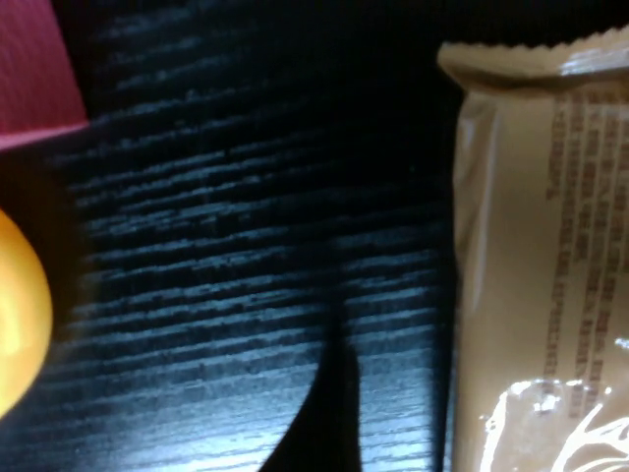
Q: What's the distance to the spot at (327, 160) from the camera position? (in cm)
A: 11.1 centimeters.
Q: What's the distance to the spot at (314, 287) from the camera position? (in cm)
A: 11.7 centimeters.
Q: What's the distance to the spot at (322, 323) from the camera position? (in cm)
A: 11.8 centimeters.
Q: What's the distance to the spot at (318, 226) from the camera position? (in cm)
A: 11.4 centimeters.
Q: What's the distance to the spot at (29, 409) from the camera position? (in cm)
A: 12.7 centimeters.
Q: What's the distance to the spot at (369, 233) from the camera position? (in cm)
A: 11.4 centimeters.
